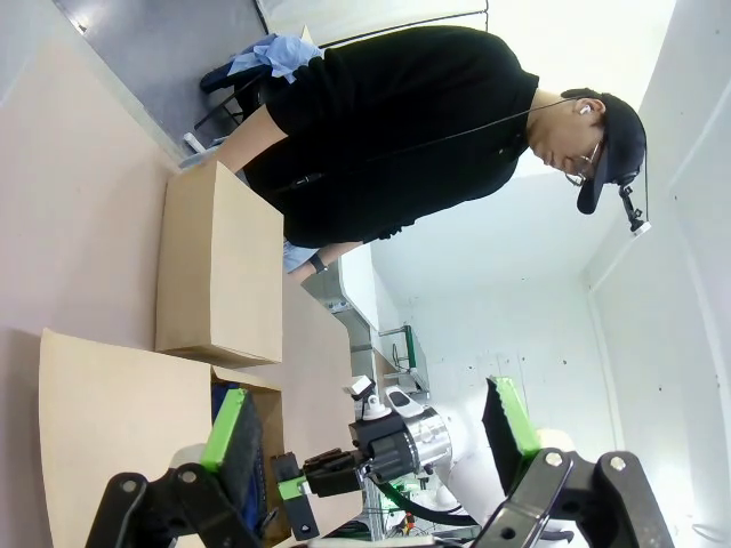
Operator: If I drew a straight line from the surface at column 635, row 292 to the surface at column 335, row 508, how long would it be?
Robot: 123.9 in
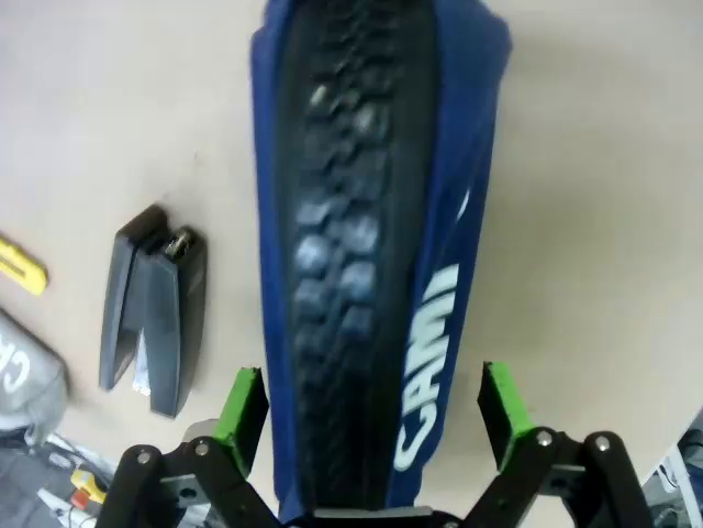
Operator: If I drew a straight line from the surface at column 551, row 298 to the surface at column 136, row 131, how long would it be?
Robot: 7.9 in
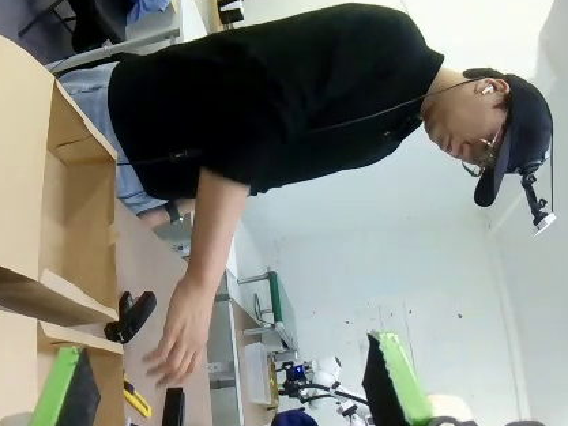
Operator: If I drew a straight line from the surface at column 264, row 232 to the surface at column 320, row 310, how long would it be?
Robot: 33.4 in
